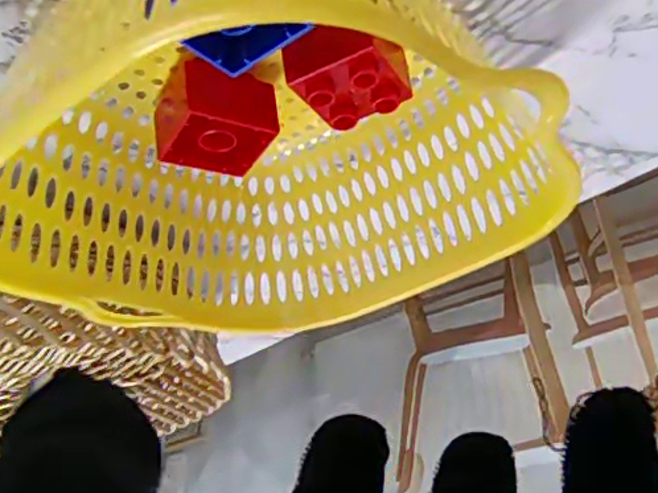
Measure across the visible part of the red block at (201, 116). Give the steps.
Physical size ~ 3.7 cm
Opposite edges: (159, 102), (272, 140)
Apparent size = sqrt((272 - 159)**2 + (140 - 102)**2) = 119 px
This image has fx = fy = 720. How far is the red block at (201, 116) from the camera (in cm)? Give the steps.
Distance from the camera = focal length * physical size / apparent size = 720 * 3.7 / 119 = 22.4 cm
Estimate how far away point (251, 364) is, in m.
0.898
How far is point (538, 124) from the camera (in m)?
0.193
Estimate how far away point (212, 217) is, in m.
0.288
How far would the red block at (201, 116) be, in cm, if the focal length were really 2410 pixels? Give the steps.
Distance from the camera = focal length * physical size / apparent size = 2410 * 3.7 / 119 = 74.9 cm
